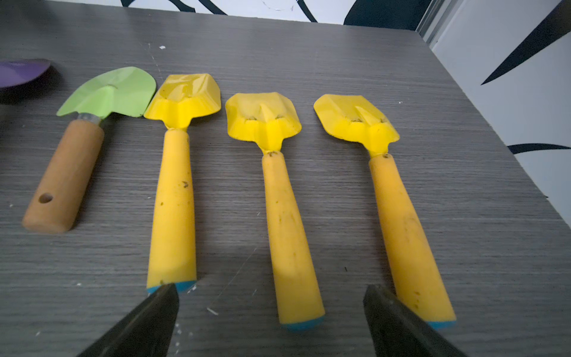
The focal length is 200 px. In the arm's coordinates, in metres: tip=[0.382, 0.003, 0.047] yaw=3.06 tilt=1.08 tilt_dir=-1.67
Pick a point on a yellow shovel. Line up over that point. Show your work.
Yellow shovel: at (351, 119)
Going straight down, the gripper lands at: (277, 297)
Offset right in the picture ≈ 0.062 m
Offset up in the picture ≈ 0.126 m
Picture right, in the arm's axes = (cos(yaw), sin(yaw)) = (cos(3.06), sin(3.06)) = (-0.997, 0.082)
Picture up, in the arm's axes = (-sin(yaw), cos(yaw)) = (-0.082, -0.997)
Move = offset right × picture right + offset up × picture up = 0.062 × (-0.997, 0.082) + 0.126 × (-0.082, -0.997) = (-0.072, -0.121) m
Goal = tip + move = (0.382, 0.003) + (-0.072, -0.121) = (0.310, -0.118) m
Length of the move = √((-0.072)² + (-0.121)²) = 0.141 m
Lined up to begin with (within 0.02 m)? 0.141 ≥ 0.02, so no
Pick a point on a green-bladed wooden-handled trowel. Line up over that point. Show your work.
Green-bladed wooden-handled trowel: at (119, 92)
Going straight down, the gripper lands at: (277, 297)
Offset right in the picture ≈ -0.149 m
Offset up in the picture ≈ 0.153 m
Picture right, in the arm's axes = (cos(yaw), sin(yaw)) = (cos(3.06), sin(3.06)) = (-0.997, 0.082)
Picture up, in the arm's axes = (-sin(yaw), cos(yaw)) = (-0.082, -0.997)
Move = offset right × picture right + offset up × picture up = -0.149 × (-0.997, 0.082) + 0.153 × (-0.082, -0.997) = (0.136, -0.165) m
Goal = tip + move = (0.382, 0.003) + (0.136, -0.165) = (0.518, -0.162) m
Length of the move = √(0.136² + (-0.165)²) = 0.214 m
Lined up to begin with (within 0.02 m)? 0.214 ≥ 0.02, so no
